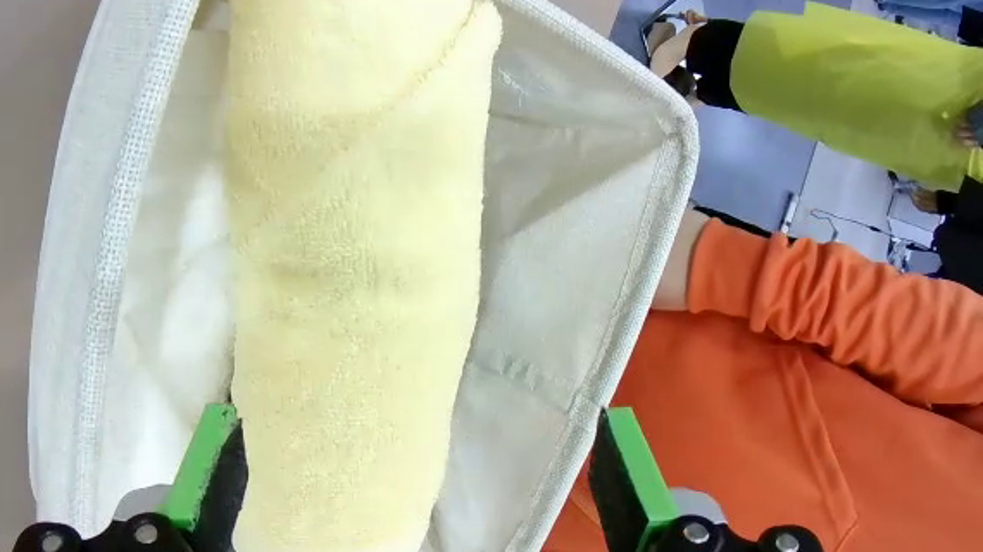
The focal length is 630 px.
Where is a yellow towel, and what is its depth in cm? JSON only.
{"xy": [347, 285], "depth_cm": 17.3}
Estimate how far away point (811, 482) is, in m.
0.406
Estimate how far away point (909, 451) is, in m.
0.377
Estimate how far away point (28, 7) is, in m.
0.201
